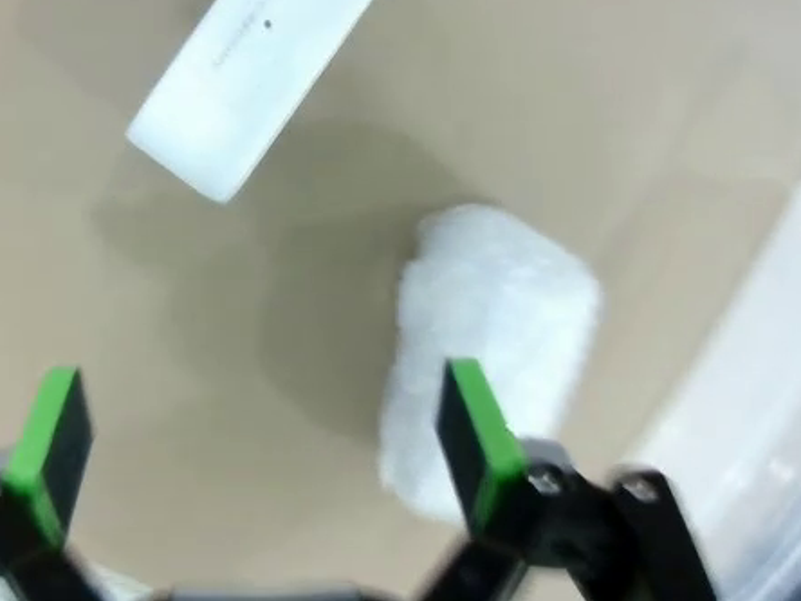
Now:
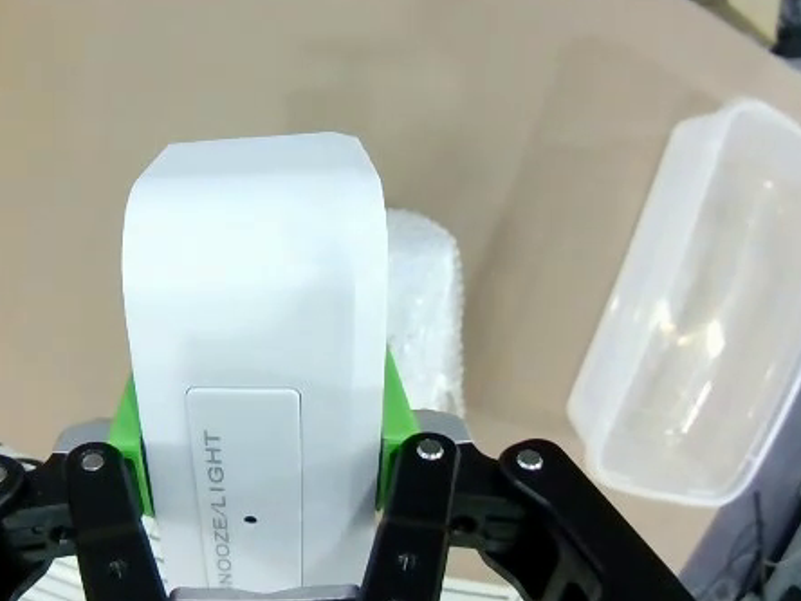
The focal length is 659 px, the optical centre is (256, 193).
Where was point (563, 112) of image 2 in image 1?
[705, 130]
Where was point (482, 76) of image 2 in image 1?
[633, 51]
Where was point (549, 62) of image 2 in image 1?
[705, 60]
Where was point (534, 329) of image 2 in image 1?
[597, 398]
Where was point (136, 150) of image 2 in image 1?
[119, 19]
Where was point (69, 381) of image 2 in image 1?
out of view
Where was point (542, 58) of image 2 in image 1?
[700, 53]
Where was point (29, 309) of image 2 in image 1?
out of view
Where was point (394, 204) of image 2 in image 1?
[484, 197]
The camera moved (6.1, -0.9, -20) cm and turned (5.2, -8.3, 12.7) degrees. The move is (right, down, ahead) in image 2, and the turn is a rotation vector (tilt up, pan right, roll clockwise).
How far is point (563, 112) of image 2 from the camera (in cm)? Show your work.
In image 1: (705, 130)
Lens distortion: too large to triangulate
Depth by eye ~ 50.8 cm
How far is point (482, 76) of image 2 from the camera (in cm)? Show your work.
In image 1: (633, 51)
Lens distortion: too large to triangulate
Depth by eye ~ 50.6 cm
